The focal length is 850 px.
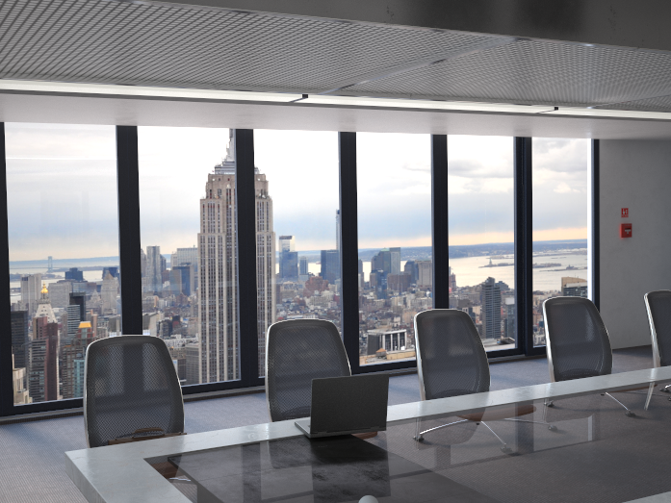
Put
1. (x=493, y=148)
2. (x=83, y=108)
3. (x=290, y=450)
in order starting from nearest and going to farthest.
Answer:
(x=290, y=450)
(x=83, y=108)
(x=493, y=148)

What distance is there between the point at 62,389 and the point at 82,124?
7.72ft

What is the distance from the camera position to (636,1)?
287 centimetres

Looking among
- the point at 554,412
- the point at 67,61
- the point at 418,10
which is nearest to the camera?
the point at 418,10

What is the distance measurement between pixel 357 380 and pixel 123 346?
1.18 metres

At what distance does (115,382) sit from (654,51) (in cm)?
274

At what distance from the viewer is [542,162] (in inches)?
392

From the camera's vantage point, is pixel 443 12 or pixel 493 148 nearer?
pixel 443 12

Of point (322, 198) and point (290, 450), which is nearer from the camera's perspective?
point (290, 450)

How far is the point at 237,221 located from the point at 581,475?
5.37 meters

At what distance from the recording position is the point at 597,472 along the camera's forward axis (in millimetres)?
3323

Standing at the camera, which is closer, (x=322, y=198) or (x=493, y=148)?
(x=322, y=198)

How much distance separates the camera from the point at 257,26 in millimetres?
2478

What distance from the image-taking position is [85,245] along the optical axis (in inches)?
295

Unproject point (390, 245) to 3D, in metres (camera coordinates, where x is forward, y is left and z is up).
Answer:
(9.07, -0.58, 0.06)

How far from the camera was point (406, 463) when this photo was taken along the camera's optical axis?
3463 mm

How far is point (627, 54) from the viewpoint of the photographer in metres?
3.10

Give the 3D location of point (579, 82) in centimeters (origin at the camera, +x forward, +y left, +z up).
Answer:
(379, -107, 74)

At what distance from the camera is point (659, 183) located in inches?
428

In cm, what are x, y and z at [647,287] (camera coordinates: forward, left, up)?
(1082, -389, -44)

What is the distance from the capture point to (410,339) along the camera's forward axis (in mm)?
9229

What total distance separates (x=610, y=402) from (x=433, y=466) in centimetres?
150

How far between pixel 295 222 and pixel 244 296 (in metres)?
0.91
